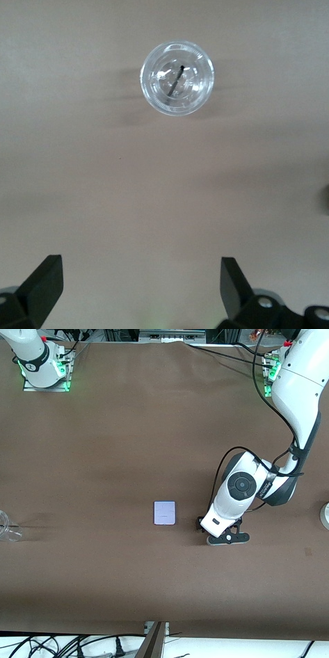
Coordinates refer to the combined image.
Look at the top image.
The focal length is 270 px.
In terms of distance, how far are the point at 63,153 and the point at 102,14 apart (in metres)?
0.266

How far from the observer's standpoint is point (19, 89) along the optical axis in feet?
1.622

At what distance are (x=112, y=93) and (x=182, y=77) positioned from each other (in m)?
0.181

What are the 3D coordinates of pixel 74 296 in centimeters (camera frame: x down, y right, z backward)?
(30.8, -21.0, -62.4)

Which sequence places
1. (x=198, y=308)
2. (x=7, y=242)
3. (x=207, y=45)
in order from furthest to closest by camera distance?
1. (x=198, y=308)
2. (x=7, y=242)
3. (x=207, y=45)

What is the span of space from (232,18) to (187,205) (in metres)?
0.361

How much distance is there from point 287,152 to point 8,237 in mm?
614

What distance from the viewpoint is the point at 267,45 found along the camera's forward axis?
1.587 feet

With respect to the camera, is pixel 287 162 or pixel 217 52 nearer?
pixel 217 52

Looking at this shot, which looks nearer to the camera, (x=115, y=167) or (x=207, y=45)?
(x=207, y=45)

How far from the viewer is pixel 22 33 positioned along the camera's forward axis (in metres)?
0.469

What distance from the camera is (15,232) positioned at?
1.886 ft

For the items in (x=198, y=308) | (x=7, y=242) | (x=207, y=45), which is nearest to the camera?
(x=207, y=45)

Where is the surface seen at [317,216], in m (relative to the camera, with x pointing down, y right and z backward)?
(0.112, 0.332, -0.582)

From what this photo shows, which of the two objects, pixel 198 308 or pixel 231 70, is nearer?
pixel 231 70

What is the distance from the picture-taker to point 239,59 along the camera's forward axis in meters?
0.490

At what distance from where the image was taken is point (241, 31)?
477 millimetres

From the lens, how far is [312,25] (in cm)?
47.7

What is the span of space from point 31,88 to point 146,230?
0.361m

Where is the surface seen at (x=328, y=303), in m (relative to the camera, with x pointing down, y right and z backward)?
(0.337, 0.398, -0.648)

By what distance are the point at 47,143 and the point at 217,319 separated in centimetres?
56.9

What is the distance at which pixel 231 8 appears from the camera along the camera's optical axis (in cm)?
46.6

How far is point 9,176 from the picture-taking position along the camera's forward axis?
540 mm
